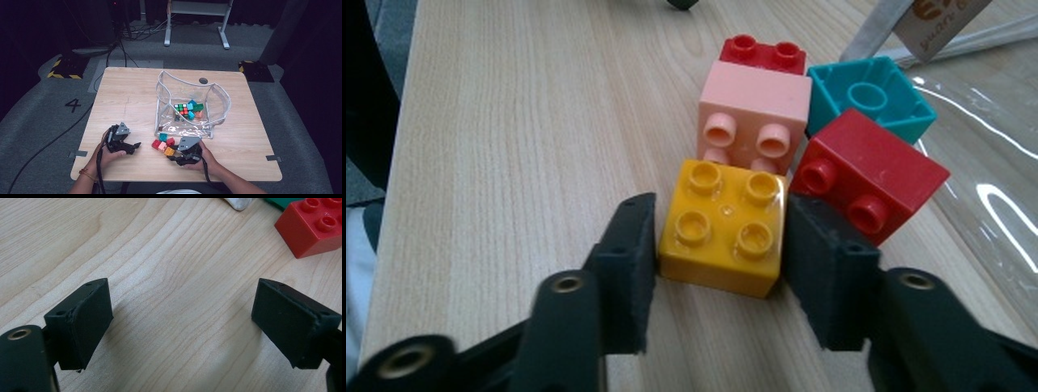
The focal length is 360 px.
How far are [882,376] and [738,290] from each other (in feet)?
0.14

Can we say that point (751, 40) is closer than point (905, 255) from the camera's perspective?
No

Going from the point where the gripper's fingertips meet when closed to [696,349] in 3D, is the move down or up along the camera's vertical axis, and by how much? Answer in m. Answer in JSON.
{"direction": "down", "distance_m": 0.035}

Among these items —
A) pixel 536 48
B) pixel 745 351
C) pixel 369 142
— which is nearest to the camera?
pixel 745 351

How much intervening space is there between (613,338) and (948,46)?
0.19 meters

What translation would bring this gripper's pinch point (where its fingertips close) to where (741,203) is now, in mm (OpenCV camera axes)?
(3, -5, -25)

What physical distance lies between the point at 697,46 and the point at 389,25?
128.5 cm

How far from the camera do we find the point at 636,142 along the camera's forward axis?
0.13 metres

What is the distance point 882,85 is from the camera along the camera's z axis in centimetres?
12.4

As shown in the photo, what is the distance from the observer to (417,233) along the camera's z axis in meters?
0.11

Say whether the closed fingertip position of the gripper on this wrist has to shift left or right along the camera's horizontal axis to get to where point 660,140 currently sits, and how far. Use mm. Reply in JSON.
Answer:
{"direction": "left", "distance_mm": 21}

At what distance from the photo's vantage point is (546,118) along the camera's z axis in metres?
0.14

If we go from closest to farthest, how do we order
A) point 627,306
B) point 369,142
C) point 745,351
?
point 627,306 → point 745,351 → point 369,142

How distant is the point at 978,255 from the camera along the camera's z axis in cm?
11.2

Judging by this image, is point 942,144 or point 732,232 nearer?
point 732,232

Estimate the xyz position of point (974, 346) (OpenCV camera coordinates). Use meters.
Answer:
(0.040, 0.021, 0.050)

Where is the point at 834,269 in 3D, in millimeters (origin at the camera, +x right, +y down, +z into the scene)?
(27, 14, 67)

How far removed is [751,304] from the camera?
103 mm

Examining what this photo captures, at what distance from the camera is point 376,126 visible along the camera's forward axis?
30.6 centimetres

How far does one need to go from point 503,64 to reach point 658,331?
13.5 centimetres

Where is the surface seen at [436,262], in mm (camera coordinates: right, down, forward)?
(-78, 20, 108)

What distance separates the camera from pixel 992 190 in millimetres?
124

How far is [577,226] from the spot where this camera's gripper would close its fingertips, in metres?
0.05

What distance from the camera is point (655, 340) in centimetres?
9.7

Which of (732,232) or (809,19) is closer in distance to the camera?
(732,232)

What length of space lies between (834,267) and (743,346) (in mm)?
43
